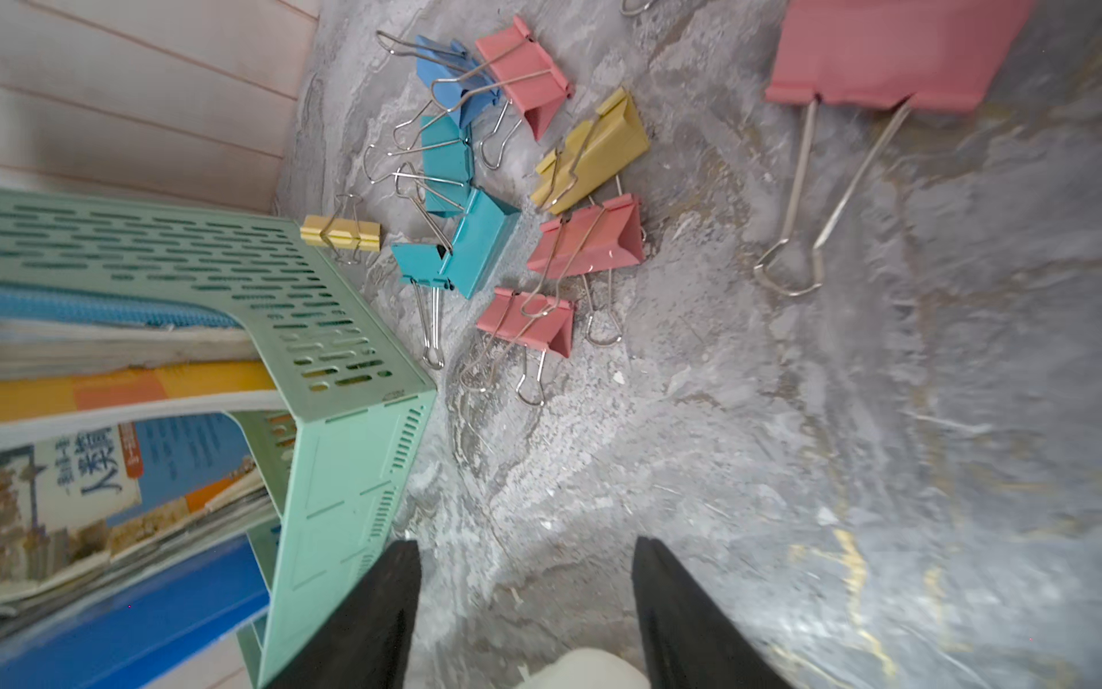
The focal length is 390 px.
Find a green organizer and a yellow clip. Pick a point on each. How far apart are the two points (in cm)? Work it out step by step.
Green organizer: pixel (334, 451), depth ≈ 23.1 cm
Yellow clip: pixel (614, 144), depth ≈ 16.0 cm
Gap across the image ≈ 20.5 cm
Depth gap = 23.1 − 16.0 = 7.1 cm
Distance = √(gap across the image² + depth gap²) = √(20.5² + 7.1²) = 21.7 cm
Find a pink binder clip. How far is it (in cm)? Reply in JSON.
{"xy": [870, 53], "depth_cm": 10.9}
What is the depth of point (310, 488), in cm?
23.6
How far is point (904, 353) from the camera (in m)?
0.12
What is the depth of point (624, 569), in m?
0.19
